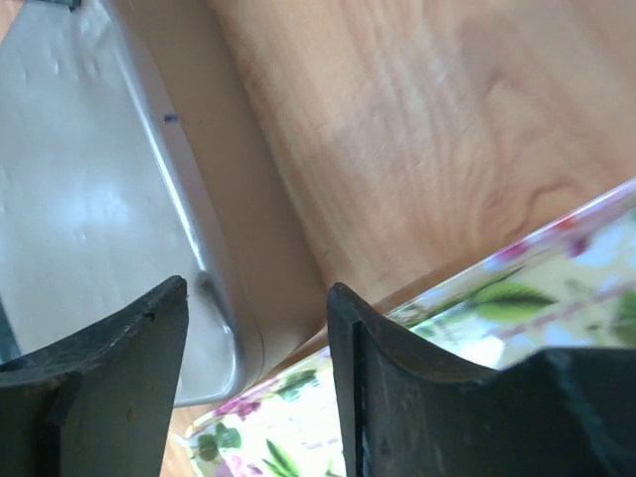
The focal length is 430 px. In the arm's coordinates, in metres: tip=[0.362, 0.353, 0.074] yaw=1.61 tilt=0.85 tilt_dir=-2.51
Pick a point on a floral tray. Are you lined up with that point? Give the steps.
Floral tray: at (591, 285)
Spot straight below the gripper: (326, 253)
Offset right in the image ≈ 0.098 m
Offset up in the image ≈ 0.004 m
Image right, in the arm's axes = (cos(yaw), sin(yaw)) = (cos(1.61), sin(1.61)) = (-0.039, 0.999)
Image up, in the arm's axes = (-sin(yaw), cos(yaw)) = (-0.999, -0.039)
Move = offset right · image right + offset up · image up = 0.098 · (-0.039, 0.999) + 0.004 · (-0.999, -0.039) = (-0.008, 0.098) m
Goal = tip + move = (0.362, 0.353) + (-0.008, 0.098) = (0.354, 0.451) m
Distance to move = √((-0.008)² + 0.098²) = 0.098 m
Lined up (within 0.02 m)? 0.098 ≥ 0.02, so no
